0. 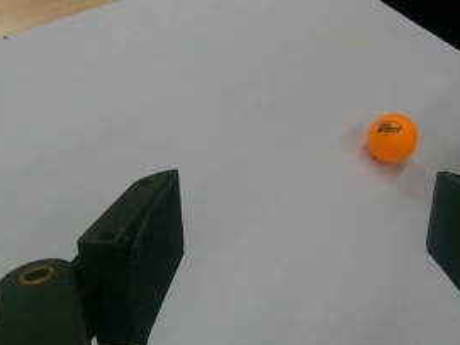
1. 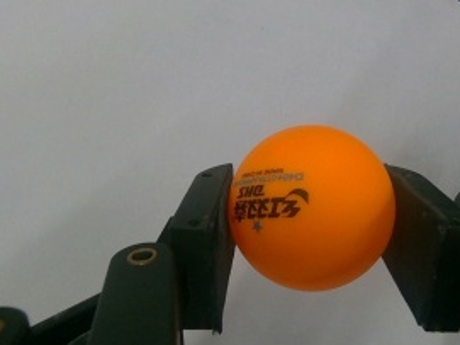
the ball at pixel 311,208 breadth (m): 0.04
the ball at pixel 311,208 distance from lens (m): 0.08
